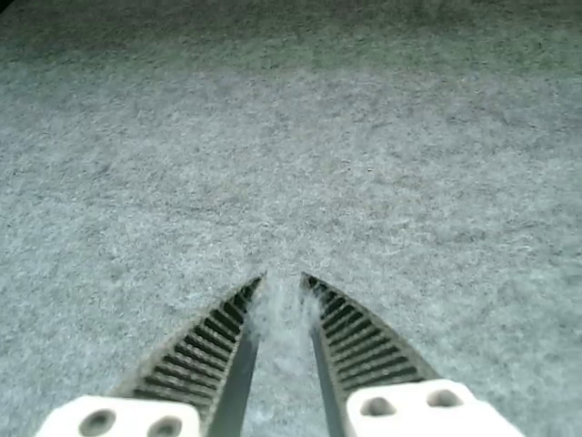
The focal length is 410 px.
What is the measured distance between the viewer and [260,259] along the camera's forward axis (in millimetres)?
217

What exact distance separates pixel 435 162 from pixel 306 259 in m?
0.094

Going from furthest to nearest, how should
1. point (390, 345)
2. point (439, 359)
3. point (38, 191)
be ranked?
point (38, 191) > point (439, 359) > point (390, 345)

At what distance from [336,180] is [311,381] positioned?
11.2 cm

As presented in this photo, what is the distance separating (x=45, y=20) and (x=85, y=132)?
217 millimetres

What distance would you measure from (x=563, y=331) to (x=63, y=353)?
23.0 cm

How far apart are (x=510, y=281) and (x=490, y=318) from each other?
2.1 centimetres

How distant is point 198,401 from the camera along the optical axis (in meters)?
0.083

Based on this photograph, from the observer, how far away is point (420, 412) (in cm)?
7.5

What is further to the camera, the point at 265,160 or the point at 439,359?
the point at 265,160

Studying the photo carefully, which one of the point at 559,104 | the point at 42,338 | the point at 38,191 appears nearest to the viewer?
the point at 42,338

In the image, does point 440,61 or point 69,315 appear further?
point 440,61

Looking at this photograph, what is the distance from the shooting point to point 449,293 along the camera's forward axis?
19.0 centimetres

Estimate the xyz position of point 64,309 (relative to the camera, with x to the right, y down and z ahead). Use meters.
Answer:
(-0.120, 0.049, 0.219)

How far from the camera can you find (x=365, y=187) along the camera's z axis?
9.19 inches

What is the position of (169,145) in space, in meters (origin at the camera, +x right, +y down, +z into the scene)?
(-0.083, -0.049, 0.283)

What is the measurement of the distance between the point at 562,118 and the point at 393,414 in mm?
233

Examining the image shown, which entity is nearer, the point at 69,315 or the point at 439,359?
the point at 439,359

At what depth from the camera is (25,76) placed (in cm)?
37.0

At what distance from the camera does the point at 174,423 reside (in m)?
0.074

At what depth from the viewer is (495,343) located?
175 mm

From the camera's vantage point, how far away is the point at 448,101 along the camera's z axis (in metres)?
0.262

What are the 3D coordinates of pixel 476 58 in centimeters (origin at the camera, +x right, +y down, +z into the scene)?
(12.7, -10.8, 28.1)
